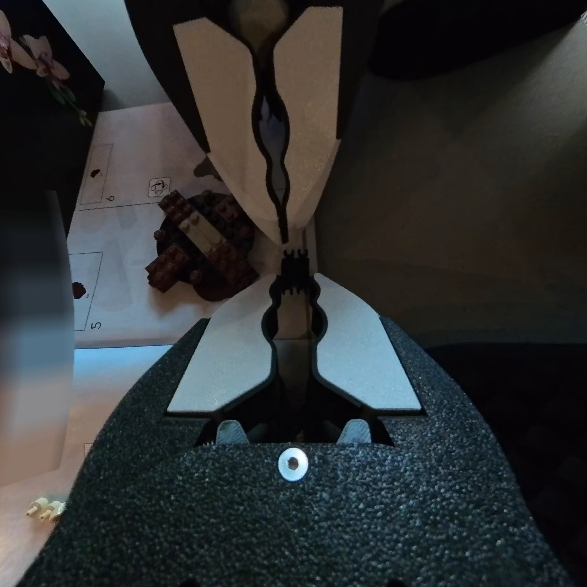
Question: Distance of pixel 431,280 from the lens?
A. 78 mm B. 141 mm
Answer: B

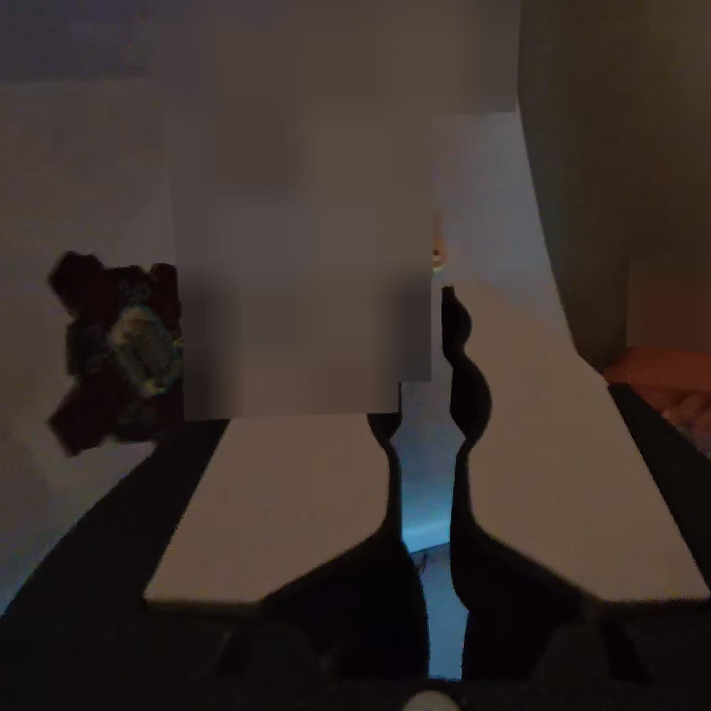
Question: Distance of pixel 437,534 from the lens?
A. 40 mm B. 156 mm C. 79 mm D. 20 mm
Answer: B

